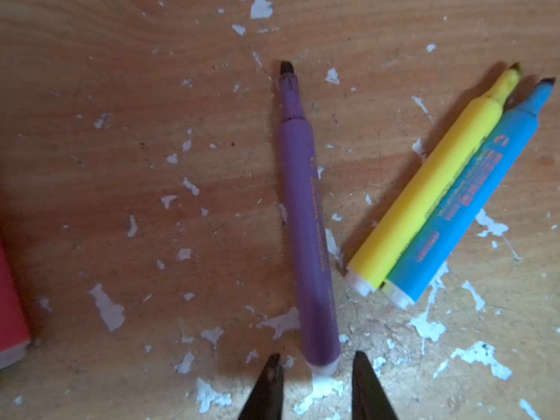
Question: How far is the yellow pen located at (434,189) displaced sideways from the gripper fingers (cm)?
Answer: Around 5.4 cm right.

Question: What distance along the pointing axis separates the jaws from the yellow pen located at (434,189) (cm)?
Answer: About 4.7 cm along the axis.

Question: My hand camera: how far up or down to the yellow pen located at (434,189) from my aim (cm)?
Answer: I'd say 4.3 cm up.

